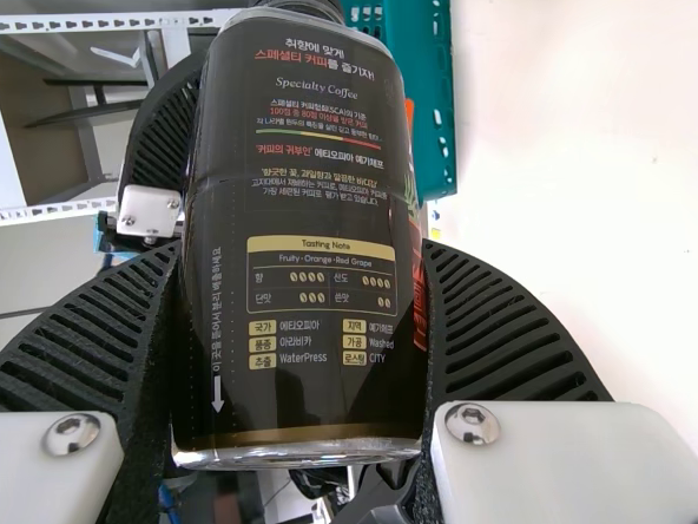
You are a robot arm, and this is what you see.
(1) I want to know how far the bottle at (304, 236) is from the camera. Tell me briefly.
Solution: Somewhere near 94 mm.
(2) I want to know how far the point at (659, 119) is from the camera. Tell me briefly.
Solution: Somewhere near 291 mm.
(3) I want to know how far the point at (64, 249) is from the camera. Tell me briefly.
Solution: Somewhere near 2311 mm.
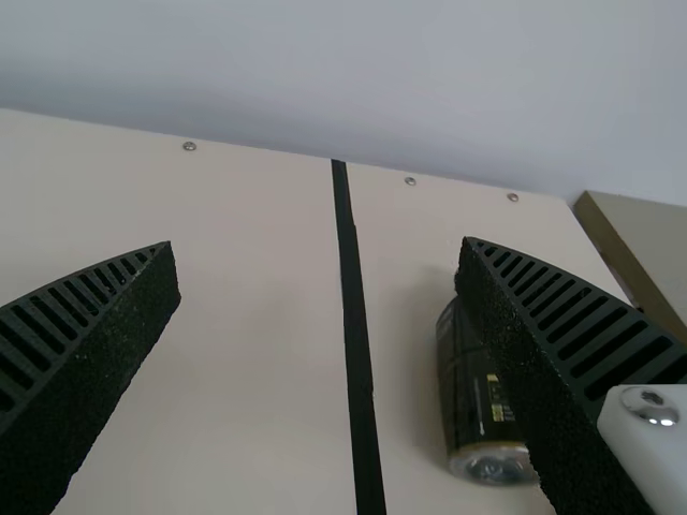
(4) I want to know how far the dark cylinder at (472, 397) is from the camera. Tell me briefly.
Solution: Somewhere near 258 mm.
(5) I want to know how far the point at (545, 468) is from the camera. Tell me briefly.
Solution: Somewhere near 78 mm.
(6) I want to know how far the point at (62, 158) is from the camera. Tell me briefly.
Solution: Somewhere near 406 mm.
